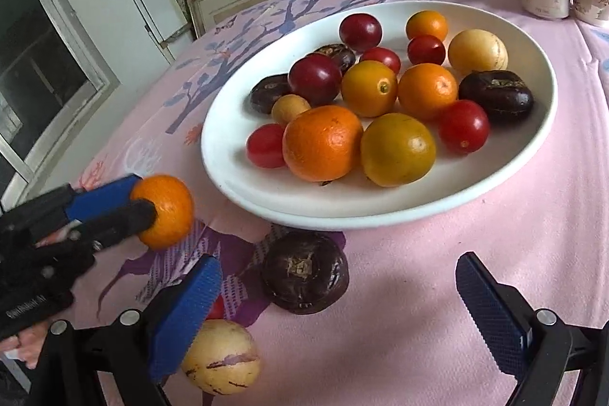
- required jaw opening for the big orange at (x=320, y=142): 40 mm
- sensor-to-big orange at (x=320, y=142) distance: 145 mm
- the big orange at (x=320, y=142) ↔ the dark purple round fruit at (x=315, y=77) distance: 76 mm
